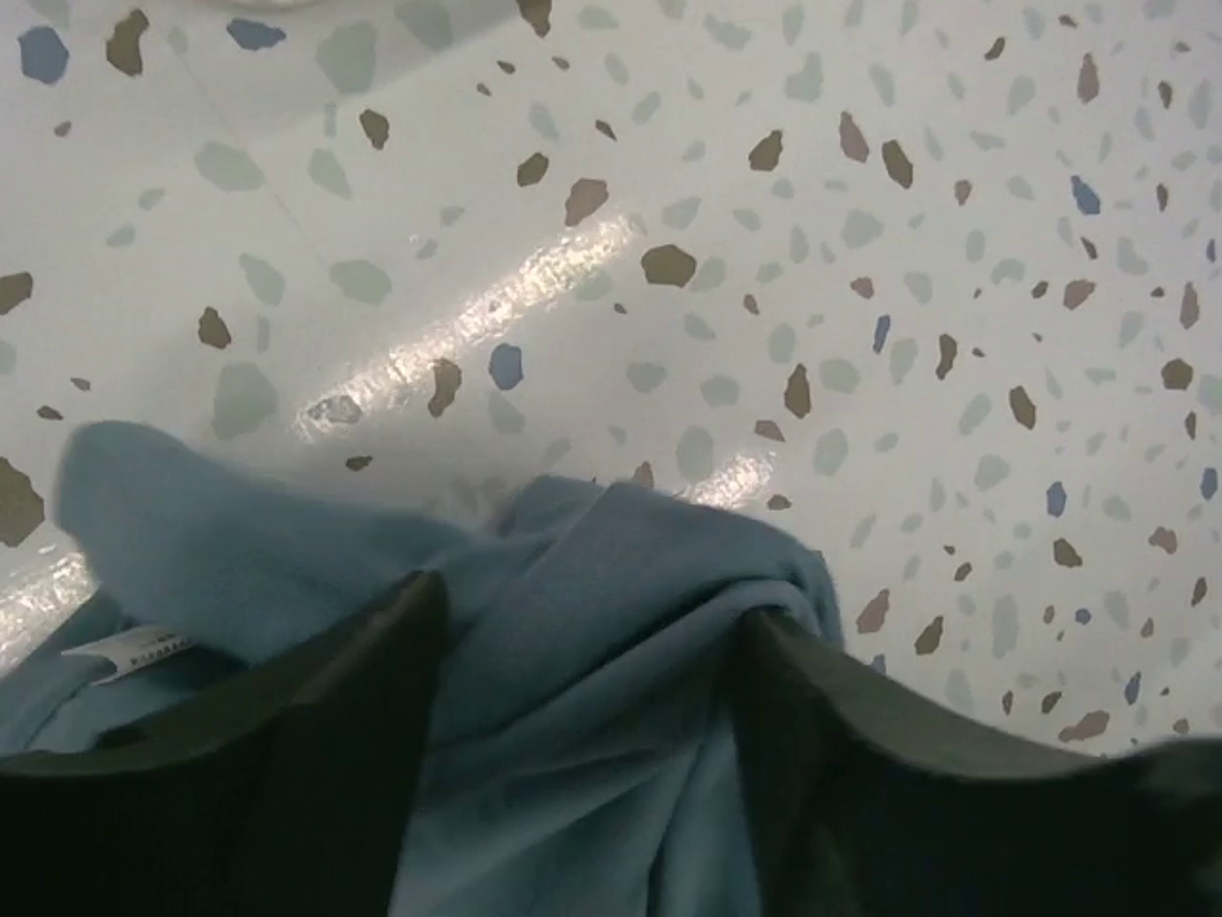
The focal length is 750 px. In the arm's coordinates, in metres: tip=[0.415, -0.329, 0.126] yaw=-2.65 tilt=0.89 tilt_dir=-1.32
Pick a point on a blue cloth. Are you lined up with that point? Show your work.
Blue cloth: at (579, 784)
Where the gripper would land, going straight down: (582, 587)
Offset right in the image ≈ -0.001 m
Offset up in the image ≈ -0.038 m
Image right, in the arm's axes = (cos(yaw), sin(yaw)) = (cos(-2.65), sin(-2.65)) = (-0.882, -0.472)
Image up, in the arm's axes = (-sin(yaw), cos(yaw)) = (0.472, -0.882)
Move = offset right · image right + offset up · image up = -0.001 · (-0.882, -0.472) + (-0.038) · (0.472, -0.882) = (-0.017, 0.034) m
Goal = tip + move = (0.415, -0.329) + (-0.017, 0.034) = (0.398, -0.295) m
Distance to move = √((-0.017)² + 0.034²) = 0.038 m
Lined up (within 0.02 m)? 0.038 ≥ 0.02, so no
